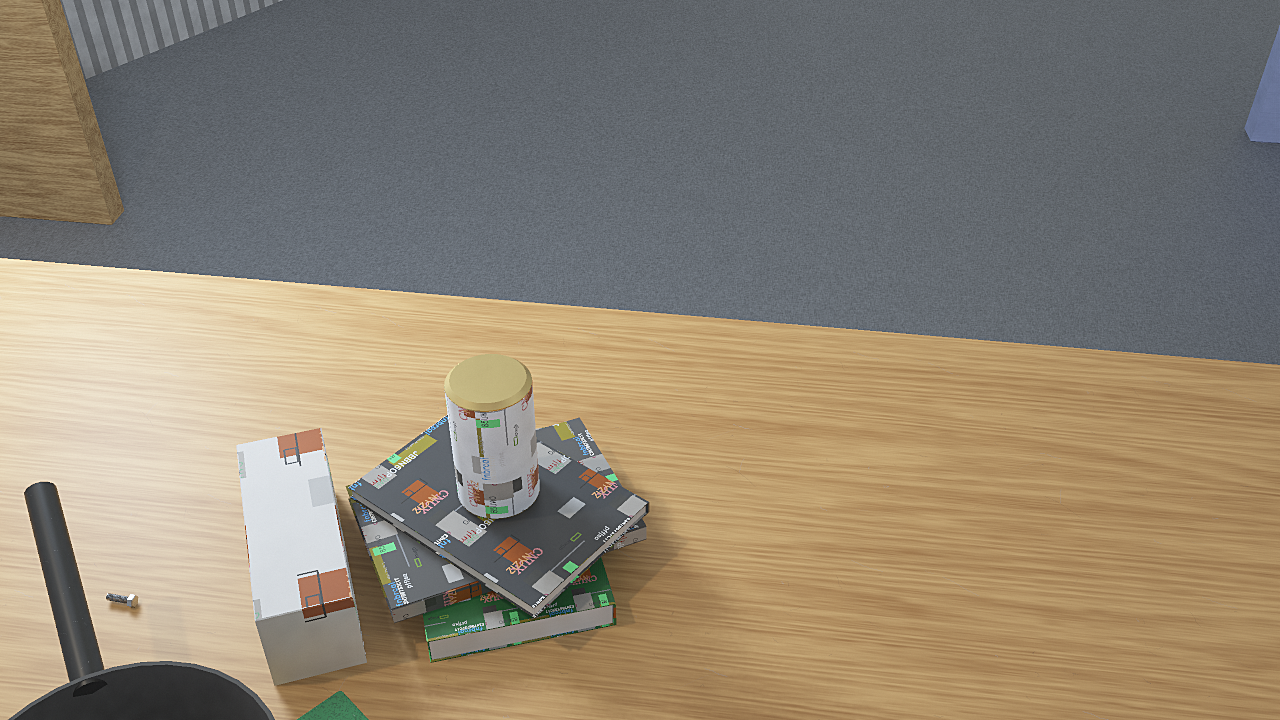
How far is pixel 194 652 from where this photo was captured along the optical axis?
0.953 metres

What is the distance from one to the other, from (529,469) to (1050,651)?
425 mm

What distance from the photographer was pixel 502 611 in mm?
952

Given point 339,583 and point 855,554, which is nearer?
point 339,583

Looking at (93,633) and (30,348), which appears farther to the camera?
(30,348)

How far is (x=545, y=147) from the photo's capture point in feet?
11.068

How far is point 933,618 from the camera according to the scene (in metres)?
0.980

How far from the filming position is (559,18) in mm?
4027

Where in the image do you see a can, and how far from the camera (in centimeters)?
(493, 435), 92.7 centimeters

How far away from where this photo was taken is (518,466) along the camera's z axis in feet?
3.140

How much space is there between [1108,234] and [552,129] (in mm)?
1487

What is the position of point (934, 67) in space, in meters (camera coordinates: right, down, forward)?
(0.889, -0.883, 3.753)

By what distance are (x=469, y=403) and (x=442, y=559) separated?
5.52 inches

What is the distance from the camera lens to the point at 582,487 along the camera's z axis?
3.334 ft

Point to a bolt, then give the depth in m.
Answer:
[123, 599], 0.986 m

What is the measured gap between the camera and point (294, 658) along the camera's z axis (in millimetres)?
917

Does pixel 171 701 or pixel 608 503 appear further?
pixel 608 503

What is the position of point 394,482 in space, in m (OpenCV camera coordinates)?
(-0.202, 0.101, 1.021)

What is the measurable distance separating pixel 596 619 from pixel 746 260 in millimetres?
2055
